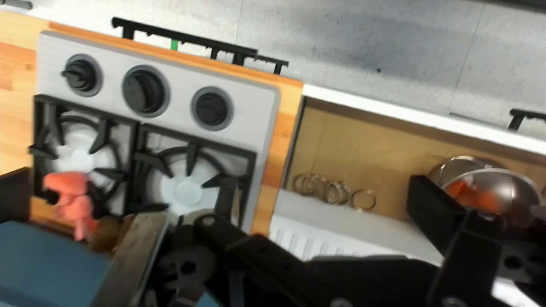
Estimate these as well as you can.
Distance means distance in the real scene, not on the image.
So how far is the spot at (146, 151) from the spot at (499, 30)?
0.88 m.

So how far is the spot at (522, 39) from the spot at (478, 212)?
0.91 m.

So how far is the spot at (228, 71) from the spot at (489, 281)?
0.30 m.

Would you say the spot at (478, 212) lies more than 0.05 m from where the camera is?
Yes.

